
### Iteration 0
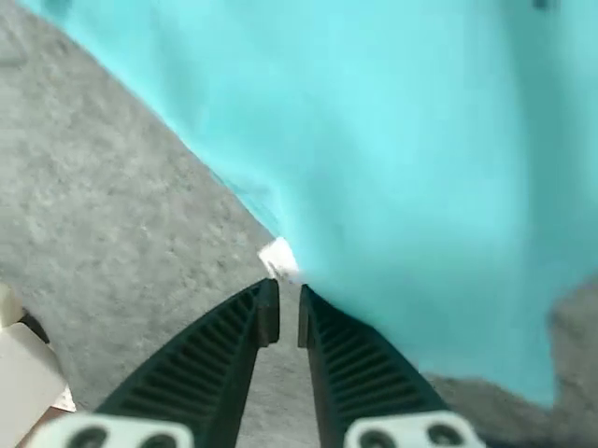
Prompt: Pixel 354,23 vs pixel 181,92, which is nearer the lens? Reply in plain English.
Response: Comparing pixel 354,23 with pixel 181,92, the nearer to the camera is pixel 354,23.

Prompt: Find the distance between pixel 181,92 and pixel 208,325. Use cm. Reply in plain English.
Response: The distance from pixel 181,92 to pixel 208,325 is 6.8 centimeters.

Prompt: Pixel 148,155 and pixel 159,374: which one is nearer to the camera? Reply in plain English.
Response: In the depth comparison of pixel 148,155 and pixel 159,374, the closer one is pixel 159,374.


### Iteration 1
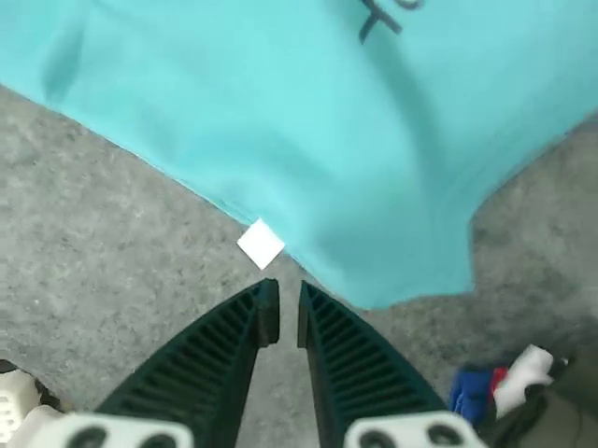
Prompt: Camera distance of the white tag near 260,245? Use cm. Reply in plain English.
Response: Measured from the camera, the white tag near 260,245 is 18.0 centimeters away.

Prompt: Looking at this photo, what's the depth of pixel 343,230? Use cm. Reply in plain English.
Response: Measured from the camera, pixel 343,230 is 17.5 centimeters away.

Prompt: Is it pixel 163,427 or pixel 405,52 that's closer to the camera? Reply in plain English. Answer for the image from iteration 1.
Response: Looking at pixel 163,427 and pixel 405,52, what sits nearer the lens is pixel 163,427.


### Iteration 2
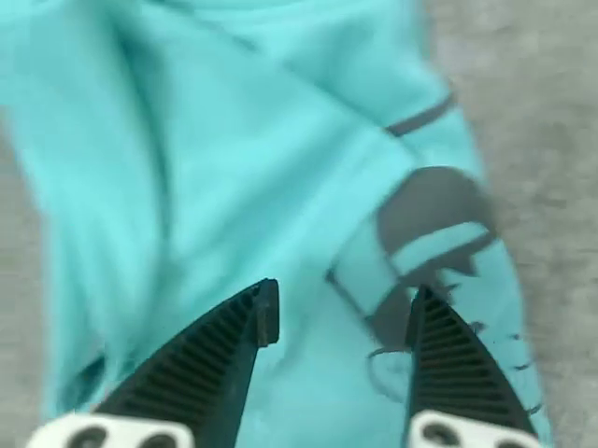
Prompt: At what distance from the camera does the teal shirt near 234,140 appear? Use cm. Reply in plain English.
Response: From where the picture was taken, the teal shirt near 234,140 is about 12.7 centimeters away.

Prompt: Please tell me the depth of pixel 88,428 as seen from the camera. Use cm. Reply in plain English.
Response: The distance from the camera to pixel 88,428 is 7.0 centimeters.

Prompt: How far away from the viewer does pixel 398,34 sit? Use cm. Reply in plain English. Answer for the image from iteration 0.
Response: From the lens, pixel 398,34 is about 9.9 centimeters away.

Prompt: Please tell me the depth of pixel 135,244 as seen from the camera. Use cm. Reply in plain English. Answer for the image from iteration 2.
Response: Pixel 135,244 has a depth from the camera of 13.6 centimeters.

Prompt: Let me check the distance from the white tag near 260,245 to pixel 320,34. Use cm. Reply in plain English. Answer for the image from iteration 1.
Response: The white tag near 260,245 and pixel 320,34 are 8.6 centimeters apart.

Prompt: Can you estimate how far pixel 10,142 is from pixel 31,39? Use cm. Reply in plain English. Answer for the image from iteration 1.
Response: A string stretched from pixel 31,39 to pixel 10,142 would measure 4.2 centimeters.

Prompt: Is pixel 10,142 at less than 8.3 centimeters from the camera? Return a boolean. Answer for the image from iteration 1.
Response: false

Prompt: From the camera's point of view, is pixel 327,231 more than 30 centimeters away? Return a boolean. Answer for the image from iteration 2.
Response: false

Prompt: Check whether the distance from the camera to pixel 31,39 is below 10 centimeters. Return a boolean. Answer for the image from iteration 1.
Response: false

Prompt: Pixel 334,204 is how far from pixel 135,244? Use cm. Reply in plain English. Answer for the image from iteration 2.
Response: As the crow flies, pixel 135,244 to pixel 334,204 is 6.5 centimeters.

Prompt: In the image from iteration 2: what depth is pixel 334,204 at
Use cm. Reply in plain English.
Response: Pixel 334,204 appears at a camera distance of 13.3 centimeters.

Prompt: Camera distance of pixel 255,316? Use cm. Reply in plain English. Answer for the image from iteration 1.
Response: In camera coordinates, pixel 255,316 has a depth of 11.5 centimeters.

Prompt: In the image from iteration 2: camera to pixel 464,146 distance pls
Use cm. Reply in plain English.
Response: The z-distance from the camera to pixel 464,146 is 12.7 centimeters.

